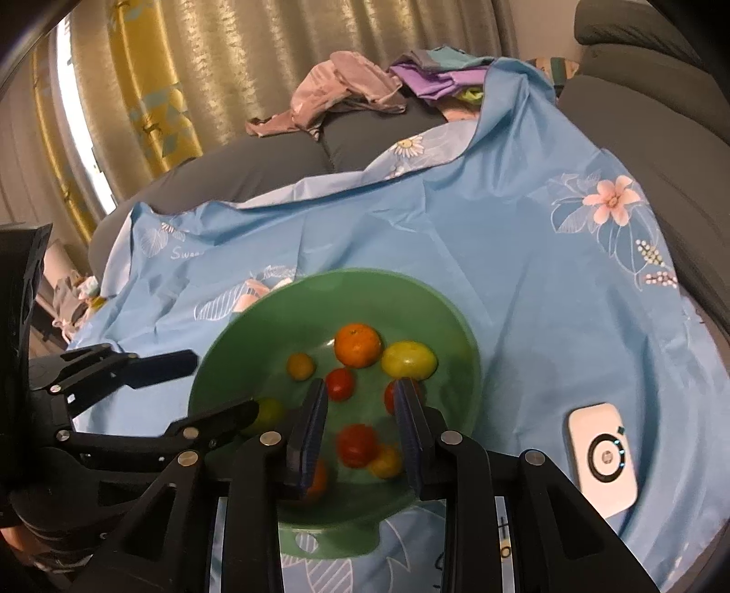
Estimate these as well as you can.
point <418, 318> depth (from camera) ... 9 in
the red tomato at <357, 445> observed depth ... 7 in
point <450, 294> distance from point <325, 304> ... 5 in
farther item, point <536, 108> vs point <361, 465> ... point <536, 108>
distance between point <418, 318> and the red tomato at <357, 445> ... 4 in
